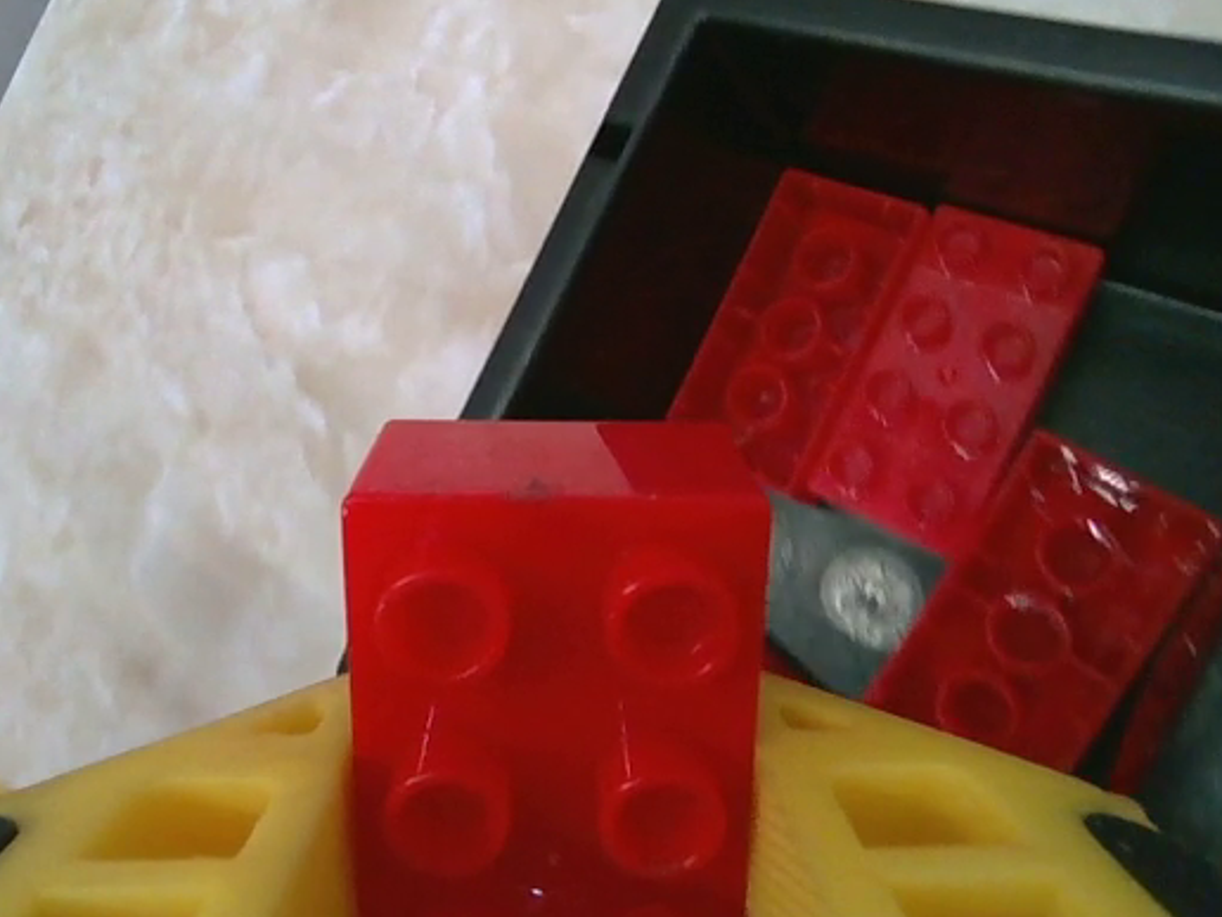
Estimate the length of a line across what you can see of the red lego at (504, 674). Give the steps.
Real size ≈ 3.1 cm
Opposite edges: (351, 674), (759, 674)
Size in pixels = 759 - 351 = 408 px
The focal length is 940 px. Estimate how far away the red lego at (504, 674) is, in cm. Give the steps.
Depth = focal length · real size / size in pixels = 940 · 3.1 / 408 = 7.1 cm
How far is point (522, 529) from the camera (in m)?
0.069
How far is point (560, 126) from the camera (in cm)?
27.1
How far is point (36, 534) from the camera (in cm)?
35.5
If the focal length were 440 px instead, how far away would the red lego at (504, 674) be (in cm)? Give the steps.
Depth = focal length · real size / size in pixels = 440 · 3.1 / 408 = 3.3 cm
